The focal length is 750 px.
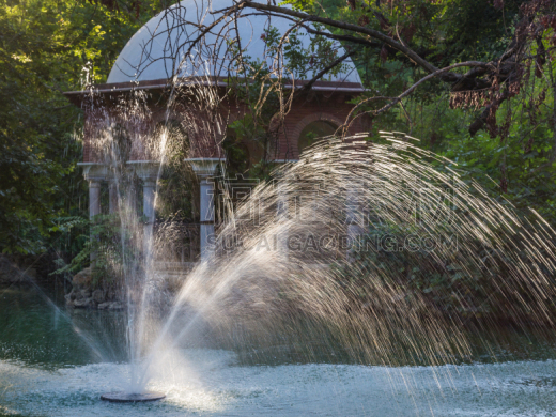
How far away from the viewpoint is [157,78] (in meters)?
22.8

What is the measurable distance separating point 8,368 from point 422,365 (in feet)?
21.0

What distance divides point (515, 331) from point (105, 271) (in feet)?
40.4

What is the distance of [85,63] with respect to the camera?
2249 centimetres

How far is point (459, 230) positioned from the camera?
16759 mm

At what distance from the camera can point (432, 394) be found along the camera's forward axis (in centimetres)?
902

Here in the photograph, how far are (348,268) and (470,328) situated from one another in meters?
3.40

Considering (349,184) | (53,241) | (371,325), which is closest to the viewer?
(349,184)

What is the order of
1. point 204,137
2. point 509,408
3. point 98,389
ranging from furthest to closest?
point 204,137
point 98,389
point 509,408

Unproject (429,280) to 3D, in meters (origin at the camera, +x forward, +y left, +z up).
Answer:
(16.55, -3.39, -1.62)

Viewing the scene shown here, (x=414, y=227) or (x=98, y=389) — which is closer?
(x=98, y=389)

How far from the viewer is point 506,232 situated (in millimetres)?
15808

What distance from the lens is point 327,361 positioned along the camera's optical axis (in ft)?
37.6

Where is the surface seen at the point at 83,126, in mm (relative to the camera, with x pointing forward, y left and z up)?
(25285, 6406, 2707)

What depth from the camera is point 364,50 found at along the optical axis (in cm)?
1159

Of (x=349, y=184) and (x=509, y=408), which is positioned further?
(x=349, y=184)

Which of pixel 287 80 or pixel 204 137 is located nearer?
pixel 287 80

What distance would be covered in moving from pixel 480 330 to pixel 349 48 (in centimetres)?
760

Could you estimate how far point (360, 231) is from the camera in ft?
60.4

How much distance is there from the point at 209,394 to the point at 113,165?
14944 millimetres

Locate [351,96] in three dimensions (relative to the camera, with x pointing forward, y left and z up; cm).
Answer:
(2209, -218, 332)

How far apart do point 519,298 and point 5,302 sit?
15.5 meters

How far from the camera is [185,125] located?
23.2 meters
